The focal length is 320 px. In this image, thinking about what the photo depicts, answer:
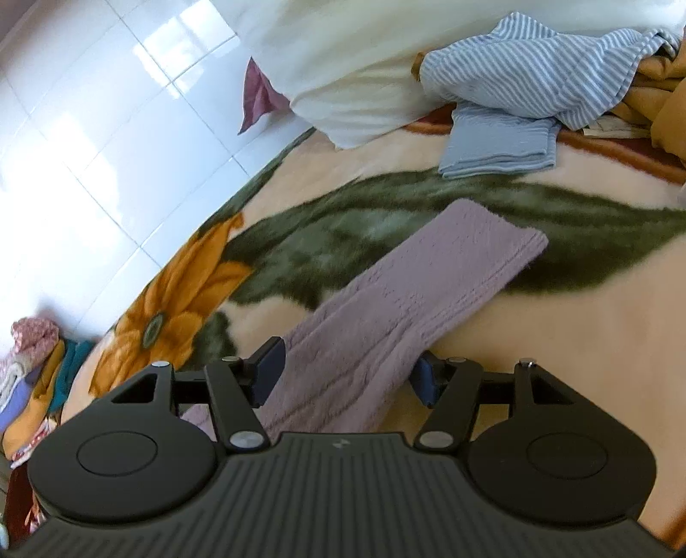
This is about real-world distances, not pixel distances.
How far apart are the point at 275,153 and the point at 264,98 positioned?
0.194m

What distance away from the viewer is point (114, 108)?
54.4cm

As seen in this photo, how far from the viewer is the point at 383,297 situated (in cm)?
17.0

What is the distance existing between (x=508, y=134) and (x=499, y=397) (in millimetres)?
224

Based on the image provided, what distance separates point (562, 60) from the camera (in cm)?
16.1

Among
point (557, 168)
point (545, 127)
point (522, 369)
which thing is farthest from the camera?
point (545, 127)

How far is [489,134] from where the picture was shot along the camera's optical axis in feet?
0.788

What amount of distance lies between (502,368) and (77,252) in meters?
0.920

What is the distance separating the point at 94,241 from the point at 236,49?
595mm

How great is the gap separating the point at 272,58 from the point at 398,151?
0.227 m

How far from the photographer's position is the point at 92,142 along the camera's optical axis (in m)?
0.550

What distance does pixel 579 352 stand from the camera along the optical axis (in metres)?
0.104

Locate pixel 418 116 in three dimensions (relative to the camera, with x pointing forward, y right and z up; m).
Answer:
(0.384, 0.099, 0.203)

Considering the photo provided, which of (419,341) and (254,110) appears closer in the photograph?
(419,341)

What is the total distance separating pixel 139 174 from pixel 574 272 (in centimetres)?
82.2

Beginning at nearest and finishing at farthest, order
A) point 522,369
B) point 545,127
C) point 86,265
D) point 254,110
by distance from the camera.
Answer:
1. point 522,369
2. point 545,127
3. point 254,110
4. point 86,265

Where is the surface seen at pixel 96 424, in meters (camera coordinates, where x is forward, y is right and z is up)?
(0.049, -0.054, -0.034)

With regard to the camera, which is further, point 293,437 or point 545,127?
point 545,127

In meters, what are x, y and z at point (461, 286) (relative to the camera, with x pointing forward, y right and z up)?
(0.152, 0.059, -0.008)

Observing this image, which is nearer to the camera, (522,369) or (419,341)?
(522,369)

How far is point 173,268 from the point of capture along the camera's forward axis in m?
0.553

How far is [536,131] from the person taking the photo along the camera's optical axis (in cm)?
20.2

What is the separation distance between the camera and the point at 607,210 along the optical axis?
130 millimetres
